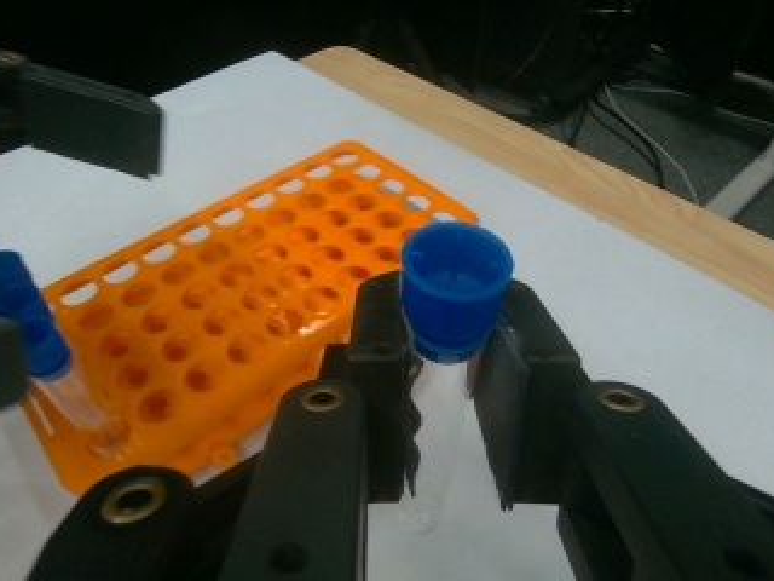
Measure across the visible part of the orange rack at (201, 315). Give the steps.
Actual span ≈ 24.0 cm
Edges: (35, 427), (468, 211)
Span in the image = √((468 − 35)² + (427 − 211)²) = 484 px
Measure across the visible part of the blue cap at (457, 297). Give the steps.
Actual span ≈ 2.2 cm
Edges: (457, 223), (457, 359)
Span in the image = 359 − 223 = 136 px
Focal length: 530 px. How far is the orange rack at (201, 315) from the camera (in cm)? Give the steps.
Distance = focal length × actual span / span in the image = 530 × 24.0 / 484 = 26.3 cm
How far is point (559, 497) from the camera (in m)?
0.080
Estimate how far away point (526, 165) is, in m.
0.461
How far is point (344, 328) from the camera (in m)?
0.266
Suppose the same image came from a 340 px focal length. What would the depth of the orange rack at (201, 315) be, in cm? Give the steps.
Distance = focal length × actual span / span in the image = 340 × 24.0 / 484 = 16.9 cm
